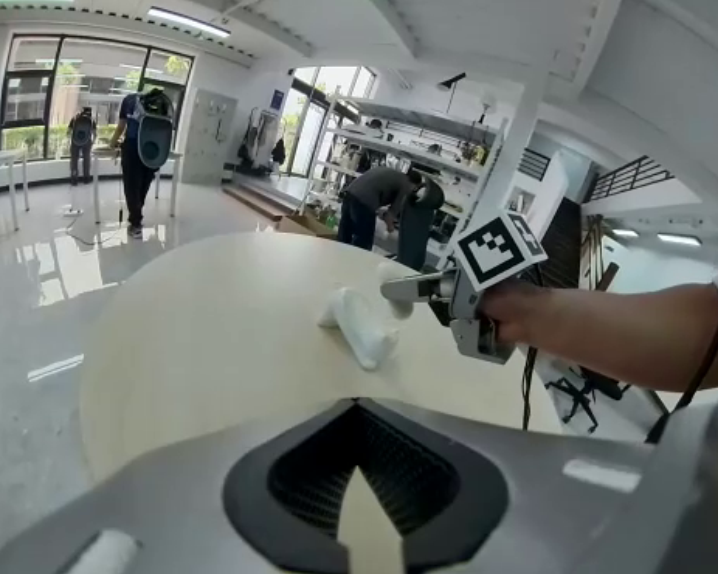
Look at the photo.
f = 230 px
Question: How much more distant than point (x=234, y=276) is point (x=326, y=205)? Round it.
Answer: 262 centimeters.

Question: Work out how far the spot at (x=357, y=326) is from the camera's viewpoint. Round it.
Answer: 40 centimeters.

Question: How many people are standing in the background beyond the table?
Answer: There are three people in the background.

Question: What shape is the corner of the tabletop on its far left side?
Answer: It has no sharp corner there; the tabletop's edge is rounded.

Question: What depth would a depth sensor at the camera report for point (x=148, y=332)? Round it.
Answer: 26 centimeters.

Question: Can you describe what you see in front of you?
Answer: A white object lies on a pale wooden table while someone's arm holds a gripper device with a black-and-white marker above it, and other people are in the bright workshop behind.

